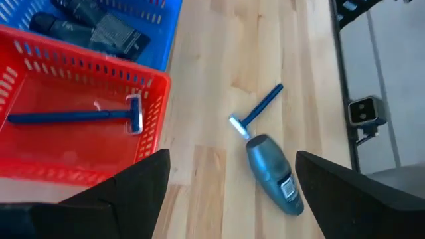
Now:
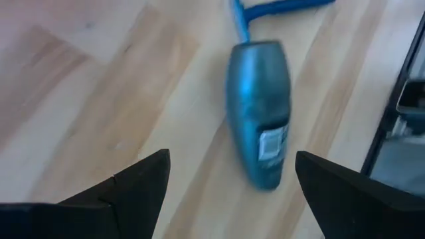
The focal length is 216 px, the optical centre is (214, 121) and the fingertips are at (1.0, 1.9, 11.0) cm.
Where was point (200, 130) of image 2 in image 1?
[246, 197]
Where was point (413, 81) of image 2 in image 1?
[352, 103]
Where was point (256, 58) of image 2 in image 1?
[260, 150]
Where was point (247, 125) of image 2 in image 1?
[272, 184]
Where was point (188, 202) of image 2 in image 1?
out of view
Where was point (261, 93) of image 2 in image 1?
[271, 166]
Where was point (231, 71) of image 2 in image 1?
[250, 159]
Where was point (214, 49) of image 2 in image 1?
[234, 148]
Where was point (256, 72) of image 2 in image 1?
[264, 156]
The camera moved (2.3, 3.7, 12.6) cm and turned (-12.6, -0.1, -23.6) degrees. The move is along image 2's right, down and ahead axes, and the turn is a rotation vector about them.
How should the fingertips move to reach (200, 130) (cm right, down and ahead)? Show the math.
Same point in image 1: (246, 197)
Lens distortion: small
Corrected for the turn = (246, 197) rotated by (12.6, 0.1, 23.6) degrees = (223, 154)
Shift in y = 154 - 130 = 24 px
Pixels from centre = 154 - 121 = 33 px
Depth = (focal length · move down - pixels from centre · move ahead) / shift = (216 · 3.7 - 33 · 12.6) / 24 = (799.2 - 415.8) / 24 = 383.4 / 24 = 16.0 cm
Right of the camera = (x - centre x) · depth / focal length = (200 - 214) · 16.0 / 216 = -1.0 cm
Down from the camera = (y - centre y) · depth / focal length = (130 - 121) · 16.0 / 216 = 0.7 cm
Offset = (right, down, depth) - fingertips = (-1.0, 0.7, 16.0) - (1.0, 1.9, 11.0) = (-2.0, -1.2, 5.0) cm
Would the fingertips close on that exact spot? no
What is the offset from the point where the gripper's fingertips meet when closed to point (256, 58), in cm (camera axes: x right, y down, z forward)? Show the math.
Same point in image 1: (260, 150)
Lens distortion: small
Corrected for the turn = (260, 150) rotated by (12.6, 0.1, 23.6) degrees = (254, 119)
Shift in y = 119 - 58 = 61 px
Pixels from centre = 119 - 121 = -2 px
Depth = (focal length · move down - pixels from centre · move ahead) / shift = (216 · 3.7 - (-2) · 12.6) / 61 = (799.2 - (-25.2)) / 61 = 824.4 / 61 = 13.5 cm
Right of the camera = (x - centre x) · depth / focal length = (256 - 214) · 13.5 / 216 = 2.6 cm
Down from the camera = (y - centre y) · depth / focal length = (58 - 121) · 13.5 / 216 = -3.9 cm
Offset = (right, down, depth) - fingertips = (2.6, -3.9, 13.5) - (1.0, 1.9, 11.0) = (1.6, -5.8, 2.5) cm
Would the fingertips close on that exact spot? no
